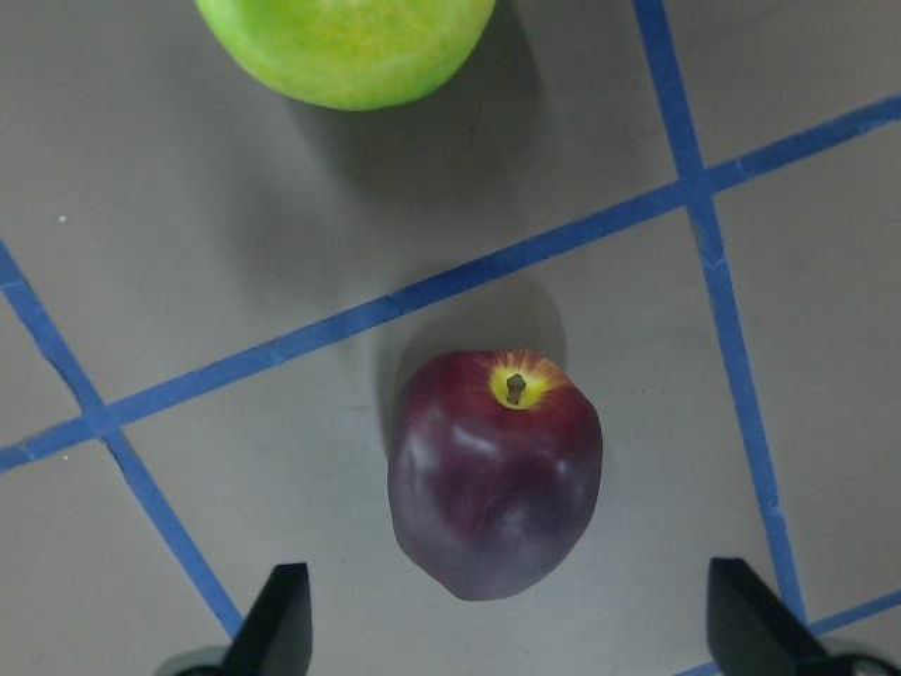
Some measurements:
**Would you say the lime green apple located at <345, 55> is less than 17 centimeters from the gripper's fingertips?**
yes

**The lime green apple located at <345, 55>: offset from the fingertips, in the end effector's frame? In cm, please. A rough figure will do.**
Go 4 centimeters left, 13 centimeters up and 2 centimeters forward.

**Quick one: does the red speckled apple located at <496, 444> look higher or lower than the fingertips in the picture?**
In the picture, the red speckled apple located at <496, 444> appears higher than the fingertips.

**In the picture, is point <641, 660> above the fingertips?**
No.

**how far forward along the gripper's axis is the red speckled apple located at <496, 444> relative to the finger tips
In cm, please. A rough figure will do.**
5 centimeters in the pointing direction.

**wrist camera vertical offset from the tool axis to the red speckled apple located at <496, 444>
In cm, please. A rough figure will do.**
Should be 2 centimeters up.

